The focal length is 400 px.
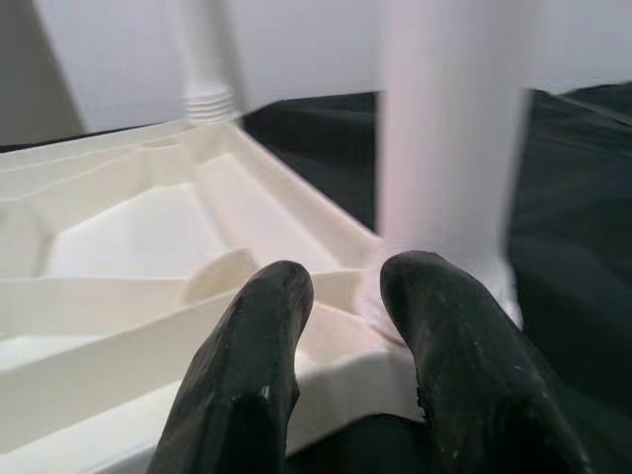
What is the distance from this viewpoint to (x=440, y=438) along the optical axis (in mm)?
64

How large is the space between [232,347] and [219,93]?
362 millimetres

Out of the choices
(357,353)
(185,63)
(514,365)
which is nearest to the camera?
(514,365)

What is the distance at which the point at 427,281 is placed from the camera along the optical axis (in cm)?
8.0

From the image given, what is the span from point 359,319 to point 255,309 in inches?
1.80

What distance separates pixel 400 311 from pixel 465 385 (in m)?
0.029

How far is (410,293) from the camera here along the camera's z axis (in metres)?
0.084

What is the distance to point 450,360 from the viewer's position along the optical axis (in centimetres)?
6.5

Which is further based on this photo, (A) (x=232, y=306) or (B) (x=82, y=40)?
(B) (x=82, y=40)

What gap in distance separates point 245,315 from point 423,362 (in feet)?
0.111

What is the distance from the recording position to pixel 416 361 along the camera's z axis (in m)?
0.078

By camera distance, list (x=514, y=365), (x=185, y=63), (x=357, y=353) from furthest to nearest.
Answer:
(x=185, y=63) > (x=357, y=353) > (x=514, y=365)

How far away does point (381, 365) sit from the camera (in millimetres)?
108

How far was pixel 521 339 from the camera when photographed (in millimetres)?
63

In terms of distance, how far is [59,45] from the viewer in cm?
37.8

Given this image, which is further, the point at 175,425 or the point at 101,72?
the point at 101,72

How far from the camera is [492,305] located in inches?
2.76

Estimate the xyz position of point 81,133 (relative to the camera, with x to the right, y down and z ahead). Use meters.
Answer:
(-0.243, -0.104, 0.409)

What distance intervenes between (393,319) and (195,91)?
35.3 centimetres

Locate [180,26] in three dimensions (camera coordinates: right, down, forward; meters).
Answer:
(-0.124, -0.191, 0.362)

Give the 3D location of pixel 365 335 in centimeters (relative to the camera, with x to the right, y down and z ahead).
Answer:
(1.4, 2.8, 10.8)

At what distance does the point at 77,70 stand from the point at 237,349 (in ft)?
1.407
